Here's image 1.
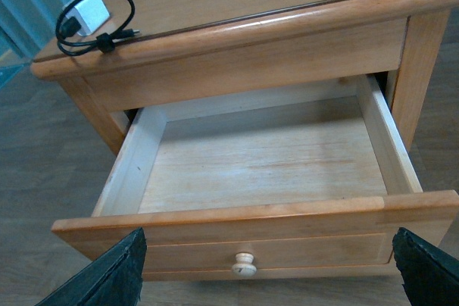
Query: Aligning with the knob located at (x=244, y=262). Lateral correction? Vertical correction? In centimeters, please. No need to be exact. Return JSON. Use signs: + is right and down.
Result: {"right_cm": 0, "down_cm": 17}
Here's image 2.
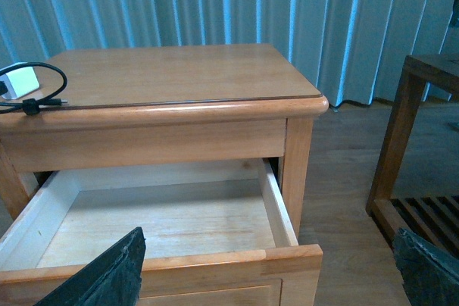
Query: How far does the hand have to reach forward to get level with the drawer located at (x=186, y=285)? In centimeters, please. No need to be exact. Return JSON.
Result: {"result_cm": 12}
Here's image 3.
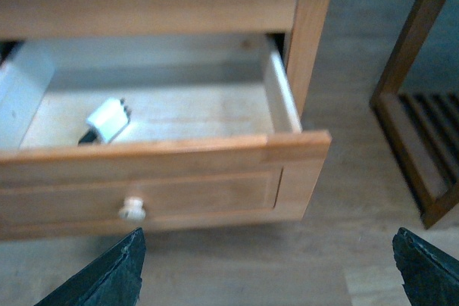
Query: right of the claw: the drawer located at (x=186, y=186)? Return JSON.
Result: {"result": false}
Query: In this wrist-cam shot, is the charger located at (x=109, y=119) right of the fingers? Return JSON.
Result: {"result": false}
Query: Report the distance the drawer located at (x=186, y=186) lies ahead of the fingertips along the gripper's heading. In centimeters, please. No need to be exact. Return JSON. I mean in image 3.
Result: {"result_cm": 16}
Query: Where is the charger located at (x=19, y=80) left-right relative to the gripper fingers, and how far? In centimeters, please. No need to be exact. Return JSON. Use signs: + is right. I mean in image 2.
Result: {"right_cm": -30}
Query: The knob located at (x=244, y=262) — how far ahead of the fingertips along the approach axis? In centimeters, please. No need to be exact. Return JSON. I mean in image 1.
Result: {"result_cm": 14}
